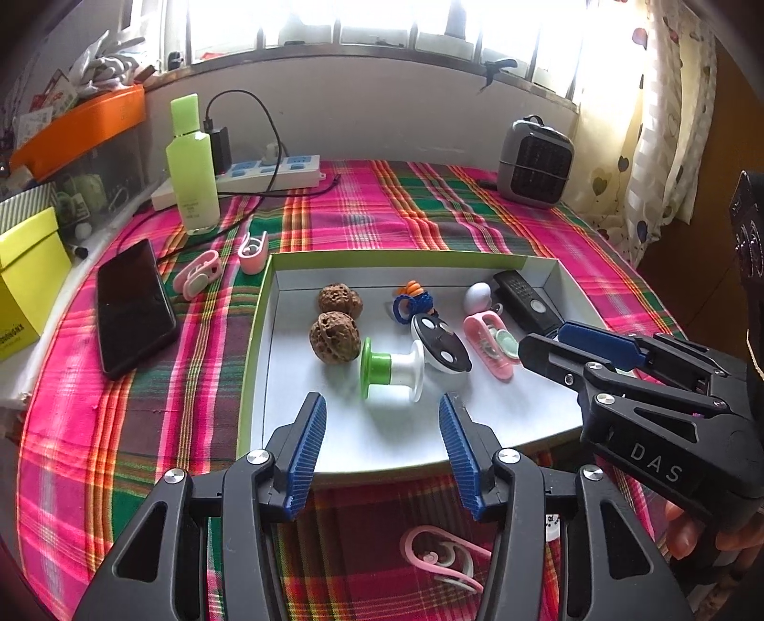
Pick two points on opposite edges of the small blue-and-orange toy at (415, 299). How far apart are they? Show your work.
Real span ≈ 2.8 cm
Opposite edges: (392, 309), (429, 294)
Span in pixels = √((429 − 392)² + (309 − 294)²) = 40 px
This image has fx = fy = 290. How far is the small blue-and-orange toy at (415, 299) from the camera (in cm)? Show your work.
Depth = focal length × real span ÷ span in pixels = 290 × 2.8 ÷ 40 = 20.3 cm
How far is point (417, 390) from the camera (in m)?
0.147
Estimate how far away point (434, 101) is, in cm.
44.4
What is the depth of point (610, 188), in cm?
51.3
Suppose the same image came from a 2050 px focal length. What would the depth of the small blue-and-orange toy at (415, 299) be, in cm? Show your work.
Depth = focal length × real span ÷ span in pixels = 2050 × 2.8 ÷ 40 = 143.5 cm
